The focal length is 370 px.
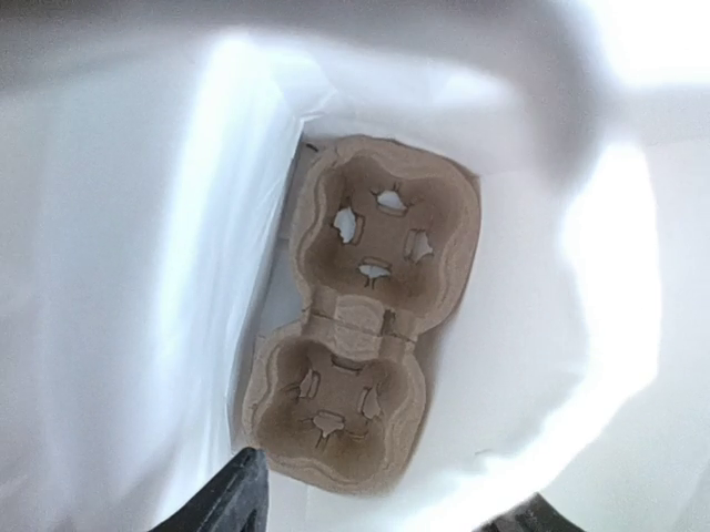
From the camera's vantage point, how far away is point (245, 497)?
8.0cm

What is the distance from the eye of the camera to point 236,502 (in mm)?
74

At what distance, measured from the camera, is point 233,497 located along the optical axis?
7.3 cm

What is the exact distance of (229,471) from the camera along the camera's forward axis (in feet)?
0.254

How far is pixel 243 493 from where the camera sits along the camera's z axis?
0.079 metres
